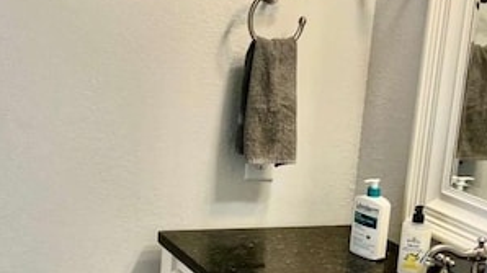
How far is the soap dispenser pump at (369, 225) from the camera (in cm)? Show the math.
Edges: (374, 179), (367, 260)
Physical size ≈ 18.0 cm
Size in the image = √((374 - 367)² + (260 - 179)²) = 81 px
Focal length ≈ 1000 px
Distance from the camera = focal length × physical size / size in the image = 1000 × 18.0 / 81 = 222.2 cm
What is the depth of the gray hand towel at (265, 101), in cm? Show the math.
Edges: (269, 38), (268, 165)
Physical size ≈ 29.0 cm
Size in the image = √((269 - 268)² + (165 - 38)²) = 127 px
Distance from the camera = focal length × physical size / size in the image = 1000 × 29.0 / 127 = 228.3 cm
